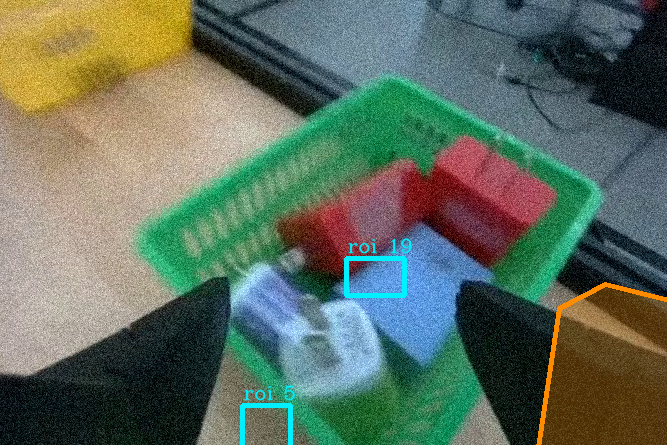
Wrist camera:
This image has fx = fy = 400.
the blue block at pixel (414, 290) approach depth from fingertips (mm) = 37
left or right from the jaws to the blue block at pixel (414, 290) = right
